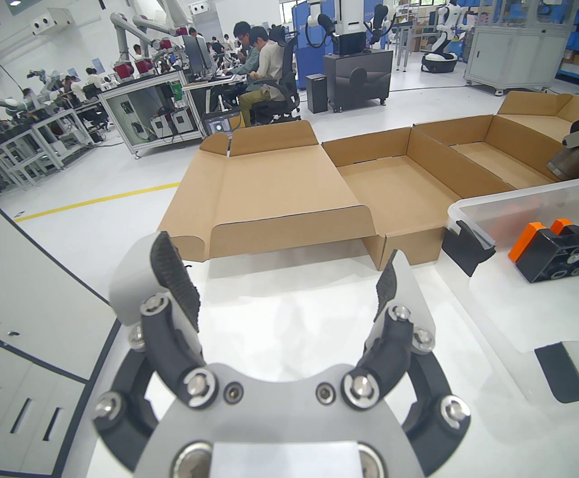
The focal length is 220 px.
the depth at the spot at [149, 70]? No need to be exact.

3.1 m

What's the distance from my viewpoint to the spot at [63, 39]? No need to be exact.

4.4 m

What's the camera depth reading for the spot at [102, 291]? No need to be exact.

1.4 m

Please compute the straight-line distance between the spot at [328, 226] and the spot at [452, 369]. No need to be exact.

0.2 m

distance from camera to the spot at [452, 369]? No need to be exact.

0.2 m

depth check: the spot at [328, 226] beyond the spot at [464, 92]?

no

What depth does the camera see the spot at [367, 180] at? No need to be exact.

0.5 m

Roughly how far is the spot at [102, 291] from the spot at [63, 39] in the actual scene? No need to be exact.

7.2 m

